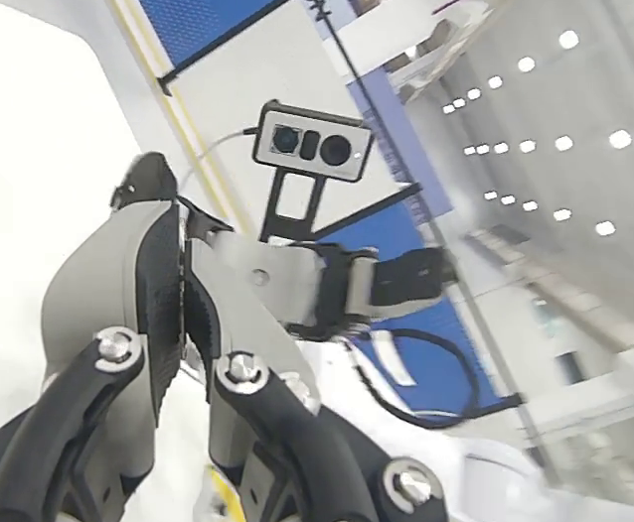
Along the viewing direction, how far away is pixel column 609, row 122, in centimeters? Round it. Digits only.
Answer:
578
Next, the distance between pixel column 158, row 141 and pixel column 609, row 122. [centimeters] Round it. Digits only.
Answer:
506
Pixel column 362, row 162 — depth, in centimeters? Round it. Digits only.
Answer:
29
Okay, pixel column 18, row 36 versus pixel column 158, row 141: which one's closer to the camera?
Answer:
pixel column 18, row 36
How far from the camera would you say pixel column 482, row 114 is, in centimeters? Round it. Digits only.
Answer:
702
Can you measure pixel column 362, row 162 to pixel column 18, row 36, in centimeters? Round it. Digits only.
Answer:
47
depth of pixel column 384, row 142
[centimeters] Round it. Digits only.
Answer:
315
What's the 3D distance pixel column 204, row 172 to pixel column 384, row 142, in centimeters? Round it. Digits only.
Answer:
117
